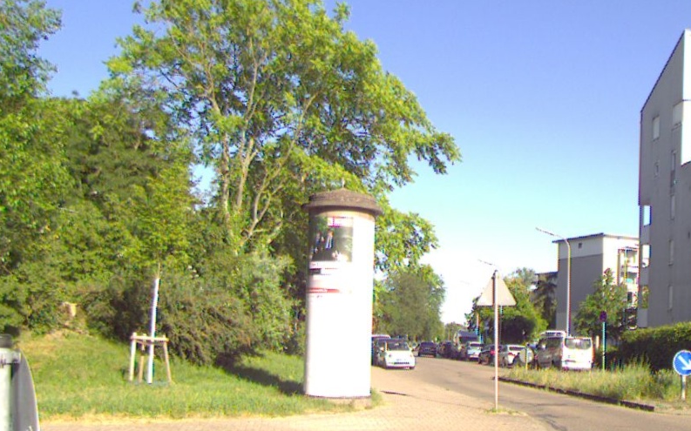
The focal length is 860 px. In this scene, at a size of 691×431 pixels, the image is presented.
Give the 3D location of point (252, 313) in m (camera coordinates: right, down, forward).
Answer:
(-2.88, 2.91, 26.53)

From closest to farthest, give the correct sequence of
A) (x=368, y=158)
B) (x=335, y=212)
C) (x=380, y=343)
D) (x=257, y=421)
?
(x=257, y=421) → (x=335, y=212) → (x=368, y=158) → (x=380, y=343)

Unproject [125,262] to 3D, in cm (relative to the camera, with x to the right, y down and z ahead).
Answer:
(-648, 136, 2572)

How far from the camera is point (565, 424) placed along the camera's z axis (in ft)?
50.5

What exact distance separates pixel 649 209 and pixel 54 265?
43.3m

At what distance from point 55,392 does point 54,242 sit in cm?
876

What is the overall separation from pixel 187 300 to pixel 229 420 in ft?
29.7

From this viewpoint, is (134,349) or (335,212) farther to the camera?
(134,349)

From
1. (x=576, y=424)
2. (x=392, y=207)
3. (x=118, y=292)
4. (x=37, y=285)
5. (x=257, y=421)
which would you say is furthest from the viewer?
(x=392, y=207)

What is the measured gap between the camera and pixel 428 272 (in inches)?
1219

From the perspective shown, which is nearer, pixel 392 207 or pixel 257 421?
pixel 257 421

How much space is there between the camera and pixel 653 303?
177 ft

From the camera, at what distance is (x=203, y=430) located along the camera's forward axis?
40.5ft

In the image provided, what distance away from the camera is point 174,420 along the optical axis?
13.2m

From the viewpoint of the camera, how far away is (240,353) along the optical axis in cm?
2559

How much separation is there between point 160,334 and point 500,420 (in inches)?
318

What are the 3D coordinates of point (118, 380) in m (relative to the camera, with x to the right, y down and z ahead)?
(-4.69, 3.31, 17.76)

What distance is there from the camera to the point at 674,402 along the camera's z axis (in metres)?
19.7

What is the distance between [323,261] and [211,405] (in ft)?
12.2

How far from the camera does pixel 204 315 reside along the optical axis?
75.5ft

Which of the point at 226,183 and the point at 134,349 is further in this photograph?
the point at 226,183

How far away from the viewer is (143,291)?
23.5 m

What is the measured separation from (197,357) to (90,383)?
5.72 metres
